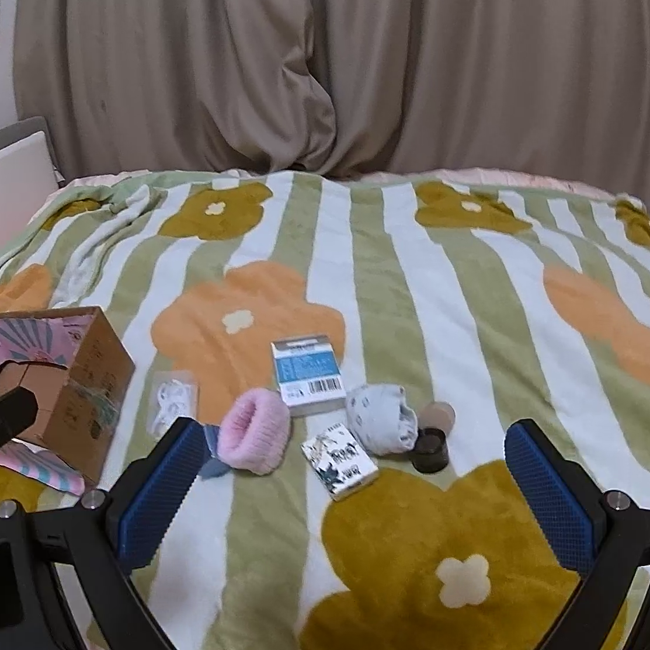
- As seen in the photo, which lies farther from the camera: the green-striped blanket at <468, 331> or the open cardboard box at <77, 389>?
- the green-striped blanket
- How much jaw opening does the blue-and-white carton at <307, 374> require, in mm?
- 68 mm
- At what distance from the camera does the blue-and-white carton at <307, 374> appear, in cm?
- 36.9 cm
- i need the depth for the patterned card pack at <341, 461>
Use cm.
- 30.0 cm
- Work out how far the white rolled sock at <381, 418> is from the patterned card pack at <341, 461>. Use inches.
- 2.0 in
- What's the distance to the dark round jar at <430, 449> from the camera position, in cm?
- 30.5 cm
